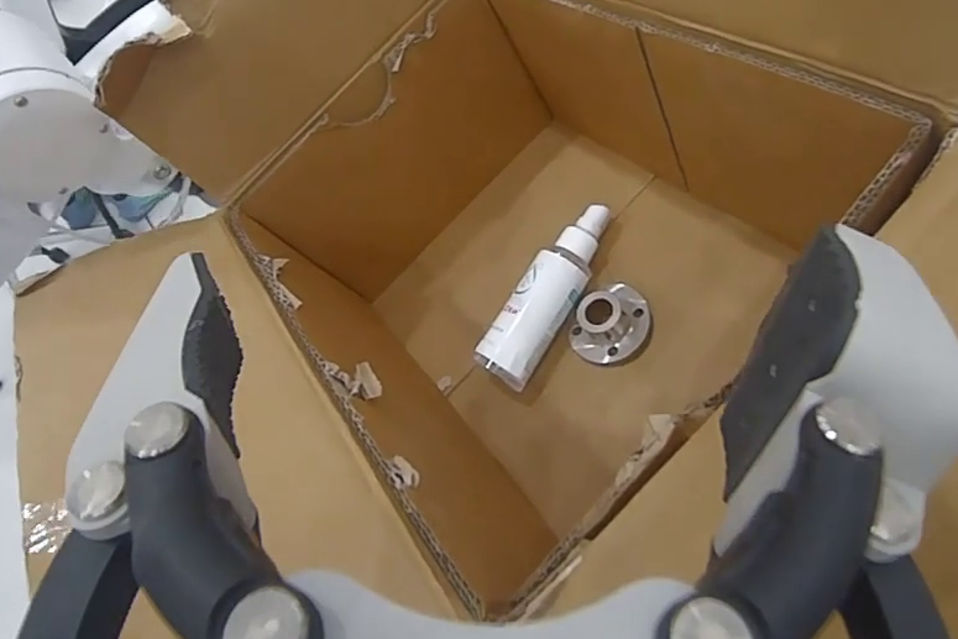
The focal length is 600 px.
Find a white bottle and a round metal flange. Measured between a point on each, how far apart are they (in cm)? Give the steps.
White bottle: pixel (511, 349), depth ≈ 37.4 cm
Round metal flange: pixel (610, 325), depth ≈ 36.5 cm
Difference across the image ≈ 6.3 cm
Depth difference = 37.4 - 36.5 = 0.9 cm
Straight-line distance = √(difference across the image² + depth difference²) = √(6.3² + 0.9²) = 6.4 cm
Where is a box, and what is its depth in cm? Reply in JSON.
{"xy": [731, 9], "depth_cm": 25.8}
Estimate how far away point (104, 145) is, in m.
0.34
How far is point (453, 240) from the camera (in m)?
0.49
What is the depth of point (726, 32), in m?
0.27
